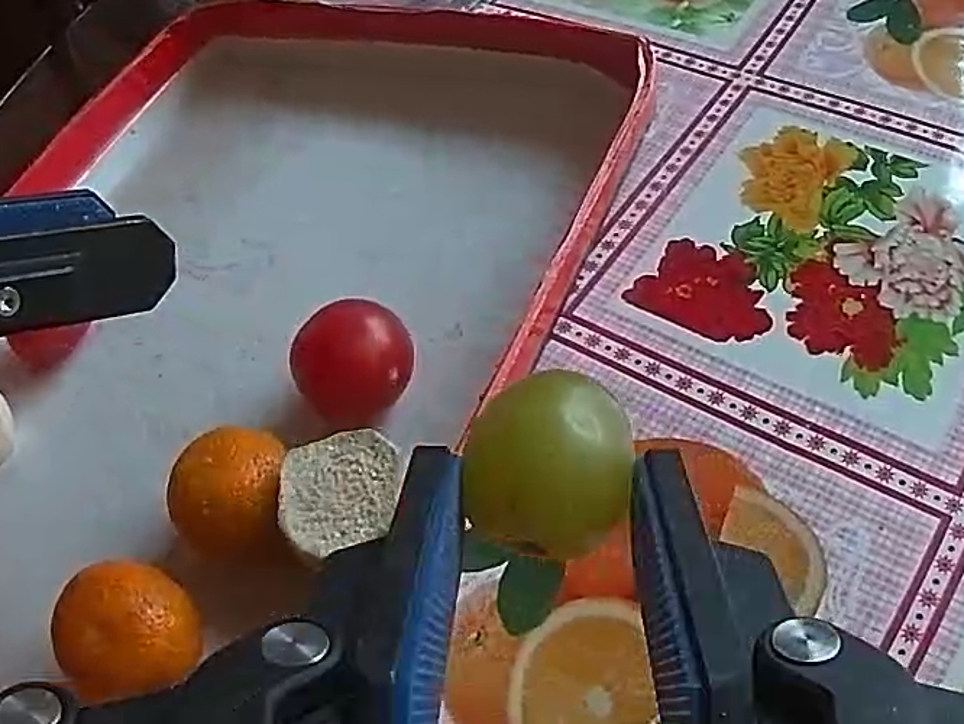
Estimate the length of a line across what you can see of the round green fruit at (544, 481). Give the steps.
Physical span ≈ 2.7 cm
Edges: (536, 554), (558, 370)
Span in pixels = √((558 - 536)² + (554 - 370)²) = 185 px
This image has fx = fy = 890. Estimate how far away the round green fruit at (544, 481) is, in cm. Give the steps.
Distance from the camera = focal length · physical span / span in pixels = 890 · 2.7 / 185 = 13.0 cm
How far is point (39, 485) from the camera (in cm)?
22.9
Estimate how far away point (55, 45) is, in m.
0.51
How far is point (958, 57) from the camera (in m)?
0.30
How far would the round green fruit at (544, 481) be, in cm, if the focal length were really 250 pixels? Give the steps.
Distance from the camera = focal length · physical span / span in pixels = 250 · 2.7 / 185 = 3.6 cm
